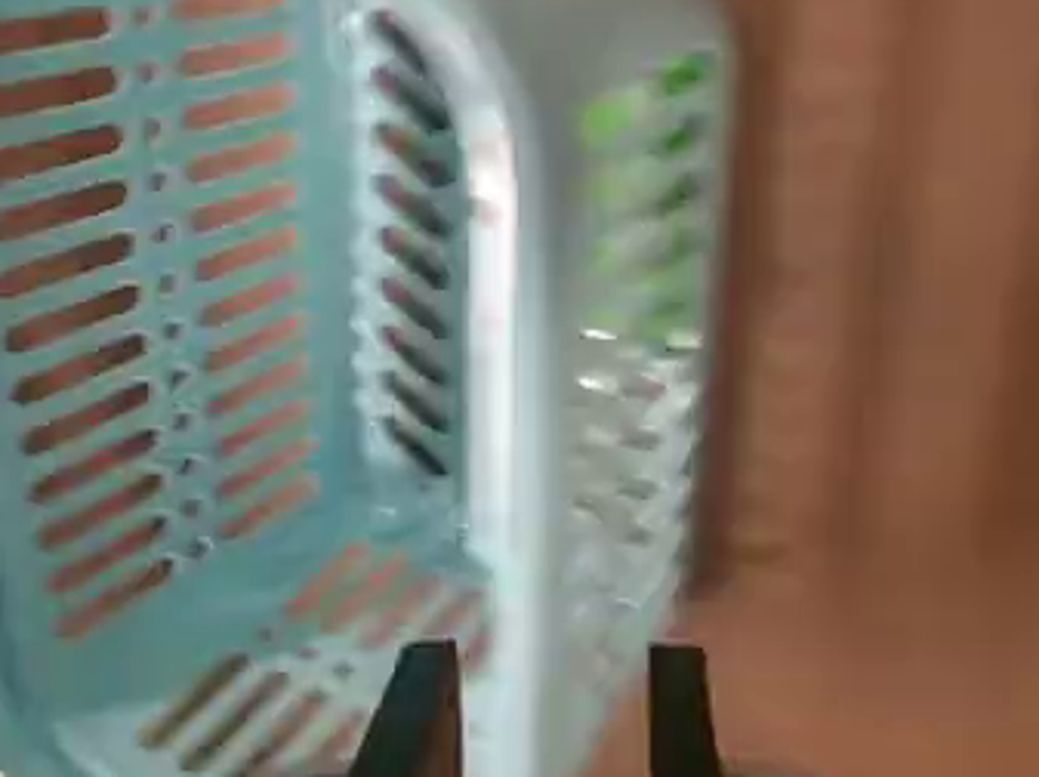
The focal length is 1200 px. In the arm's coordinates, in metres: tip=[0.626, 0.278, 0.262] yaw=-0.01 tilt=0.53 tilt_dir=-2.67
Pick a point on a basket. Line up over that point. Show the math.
Basket: pixel (279, 208)
Spot straight below the gripper: (975, 204)
Error right in the picture ≈ -0.255 m
Error up in the picture ≈ -0.026 m
Picture right, in the arm's axes = (cos(yaw), sin(yaw)) = (cos(-0.01), sin(-0.01)) = (1.000, -0.010)
Picture up, in the arm's axes = (-sin(yaw), cos(yaw)) = (0.010, 1.000)
Move = error right · picture right + error up · picture up = -0.255 · (1.000, -0.010) + (-0.026) · (0.010, 1.000) = (-0.255, -0.023) m
Target = tip + move = (0.626, 0.278) + (-0.255, -0.023) = (0.371, 0.255) m
Length of the move = √((-0.255)² + (-0.023)²) = 0.256 m
Lined up before the move (within 0.02 m)? 0.256 ≥ 0.02, so no
